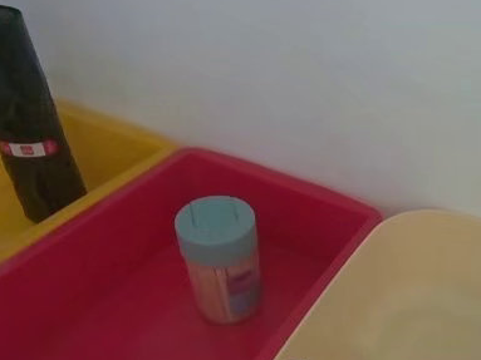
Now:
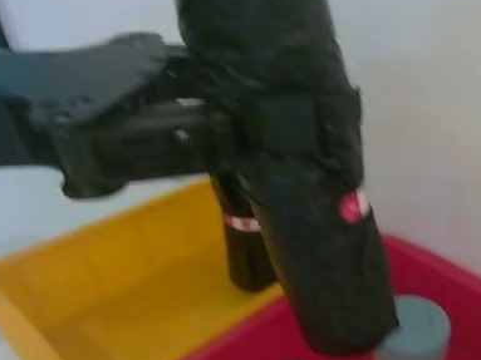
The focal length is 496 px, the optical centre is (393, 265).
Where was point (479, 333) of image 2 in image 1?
[297, 230]
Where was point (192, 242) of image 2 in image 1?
out of view
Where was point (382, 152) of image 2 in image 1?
[167, 59]
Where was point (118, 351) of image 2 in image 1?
out of view
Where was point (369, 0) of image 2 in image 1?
out of view
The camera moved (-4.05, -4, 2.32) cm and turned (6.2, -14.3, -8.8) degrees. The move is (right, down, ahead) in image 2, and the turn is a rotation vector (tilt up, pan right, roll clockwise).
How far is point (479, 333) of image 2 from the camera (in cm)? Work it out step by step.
Match in image 1: (297, 230)
Lens distortion: small
With the camera's turn undone = (297, 230) rotated by (-6.2, 14.3, 8.8) degrees = (424, 279)
Parallax in x = 424 − 479 = -55 px
Pixels from centre = 424 − 393 = 31 px
Depth = (focal length × move right − pixels from centre × move ahead) ÷ parallax = (496 × (-4.05) − 31 × 2.32) ÷ (-55) = (-2008.8 − 71.92) ÷ (-55) = -2080.72 ÷ (-55) = 37.8 cm
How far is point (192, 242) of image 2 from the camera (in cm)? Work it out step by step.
Match in image 1: out of view, so can't triangulate
Depth ≈ 46.2 cm
